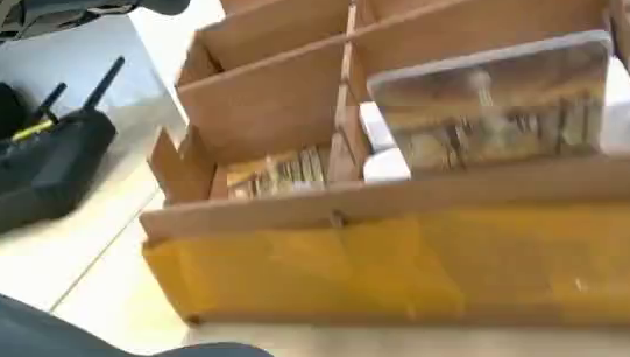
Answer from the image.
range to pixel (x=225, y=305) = 0.239 m
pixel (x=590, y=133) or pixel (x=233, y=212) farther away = pixel (x=233, y=212)
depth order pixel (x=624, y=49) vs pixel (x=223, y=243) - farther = pixel (x=223, y=243)
